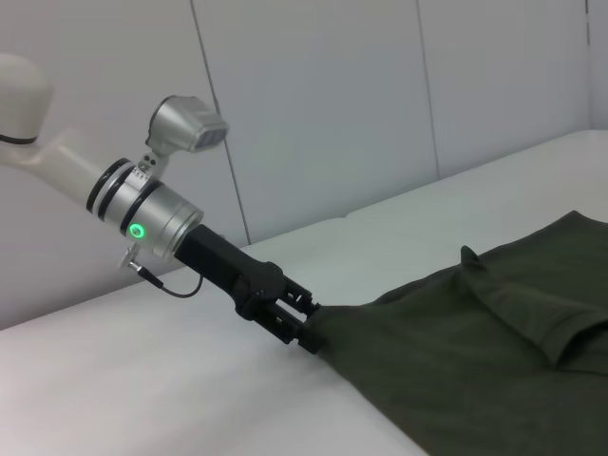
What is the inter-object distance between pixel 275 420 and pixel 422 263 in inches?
12.13

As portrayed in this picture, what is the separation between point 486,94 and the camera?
1.070m

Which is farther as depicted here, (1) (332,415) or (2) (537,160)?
(2) (537,160)

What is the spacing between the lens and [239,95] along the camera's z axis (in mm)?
872

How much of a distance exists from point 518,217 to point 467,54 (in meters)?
0.394

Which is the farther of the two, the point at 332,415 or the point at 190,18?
the point at 190,18

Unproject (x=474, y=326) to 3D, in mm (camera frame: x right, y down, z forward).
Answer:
(146, 85, 513)

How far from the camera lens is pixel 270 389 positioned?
48.1cm

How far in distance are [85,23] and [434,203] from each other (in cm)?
56.4

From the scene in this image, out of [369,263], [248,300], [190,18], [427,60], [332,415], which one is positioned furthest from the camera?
[427,60]

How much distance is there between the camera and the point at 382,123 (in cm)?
99.0

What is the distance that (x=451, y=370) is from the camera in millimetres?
454

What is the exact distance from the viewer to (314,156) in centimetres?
94.7

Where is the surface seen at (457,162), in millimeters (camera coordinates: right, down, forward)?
(275, -126, 1075)

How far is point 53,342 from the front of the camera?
2.249 feet

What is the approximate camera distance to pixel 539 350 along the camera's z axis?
0.455 metres

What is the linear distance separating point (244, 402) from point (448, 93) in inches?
29.37
